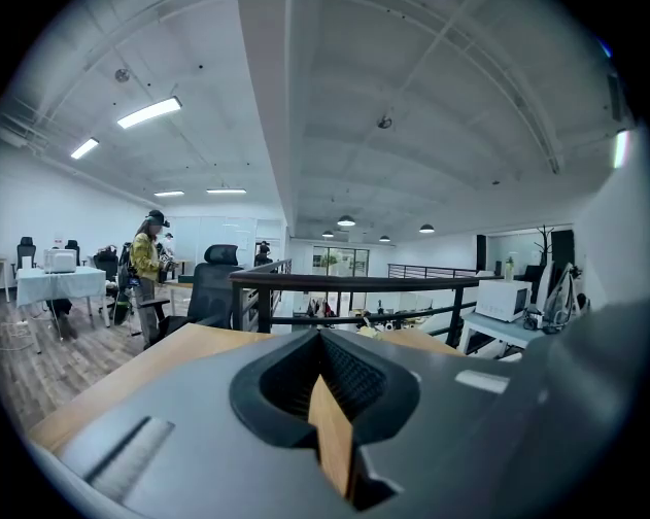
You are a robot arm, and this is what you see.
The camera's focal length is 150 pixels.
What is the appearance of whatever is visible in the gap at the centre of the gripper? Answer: Light brown and wood-like
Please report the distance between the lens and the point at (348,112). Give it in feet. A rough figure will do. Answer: 7ft
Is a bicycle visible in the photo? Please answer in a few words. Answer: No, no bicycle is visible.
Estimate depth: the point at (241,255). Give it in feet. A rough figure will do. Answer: 15ft
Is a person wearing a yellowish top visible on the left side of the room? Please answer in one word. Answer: Yes
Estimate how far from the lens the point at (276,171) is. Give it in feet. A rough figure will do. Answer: 6ft
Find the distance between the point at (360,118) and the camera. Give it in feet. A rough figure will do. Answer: 7ft
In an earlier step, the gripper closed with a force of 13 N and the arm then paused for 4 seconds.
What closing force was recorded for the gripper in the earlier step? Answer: The recorded closing force was 13 N.
